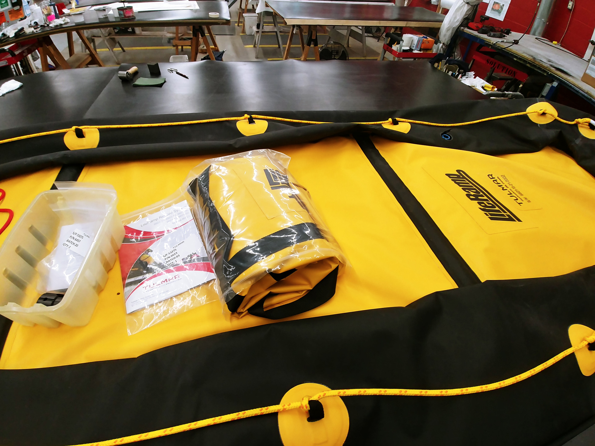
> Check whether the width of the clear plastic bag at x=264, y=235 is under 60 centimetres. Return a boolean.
true
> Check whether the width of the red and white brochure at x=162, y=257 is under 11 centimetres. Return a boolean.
false
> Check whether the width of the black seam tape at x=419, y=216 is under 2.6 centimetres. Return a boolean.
false
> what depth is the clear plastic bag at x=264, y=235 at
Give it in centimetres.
Depth: 79.8 centimetres.
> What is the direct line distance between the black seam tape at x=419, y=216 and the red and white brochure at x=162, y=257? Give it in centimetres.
Roughly 72.4 centimetres in a straight line.
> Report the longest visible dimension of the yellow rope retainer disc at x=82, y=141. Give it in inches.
4.5 inches, roughly.
